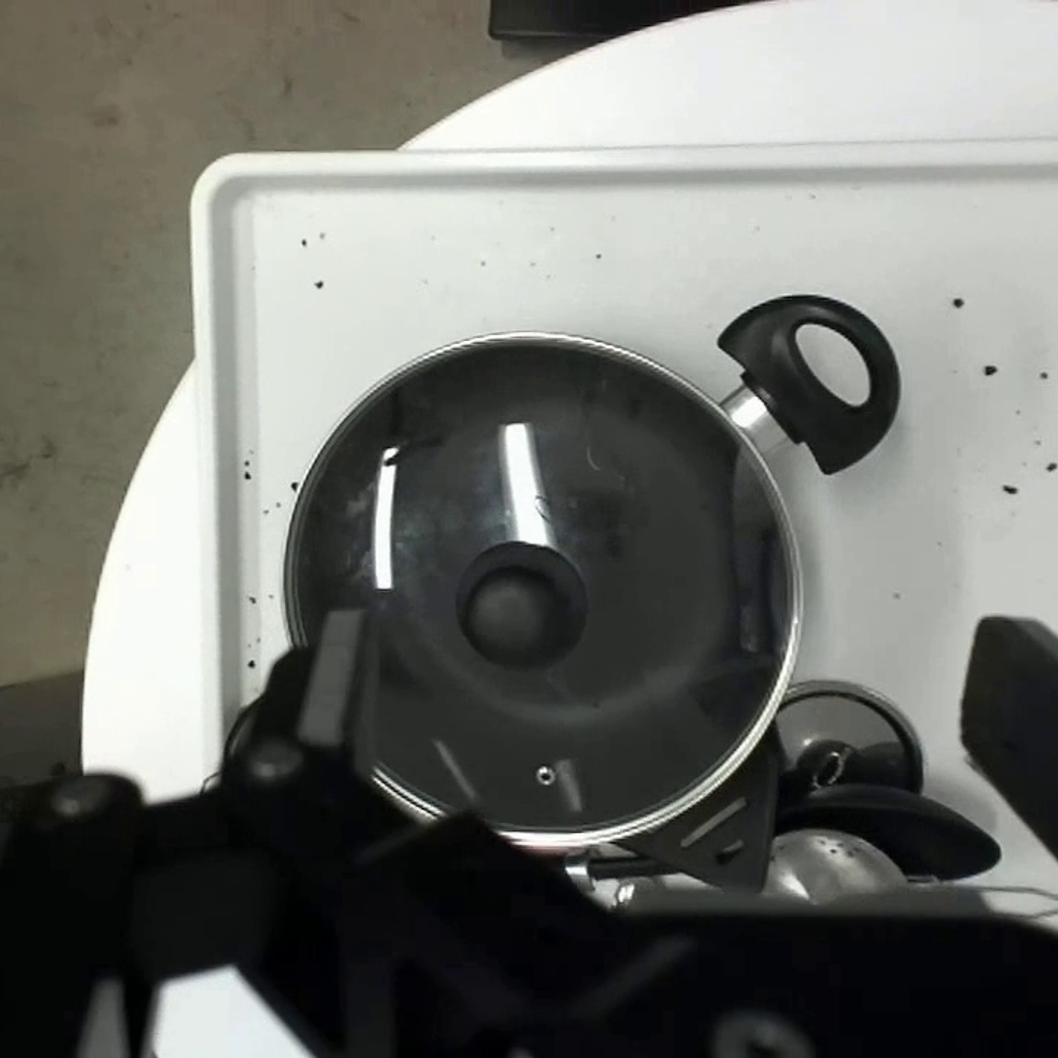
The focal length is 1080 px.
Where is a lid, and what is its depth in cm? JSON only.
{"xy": [653, 588], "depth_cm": 52.3}
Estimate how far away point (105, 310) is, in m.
1.431
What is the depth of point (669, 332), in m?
0.584
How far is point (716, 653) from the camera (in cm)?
52.3
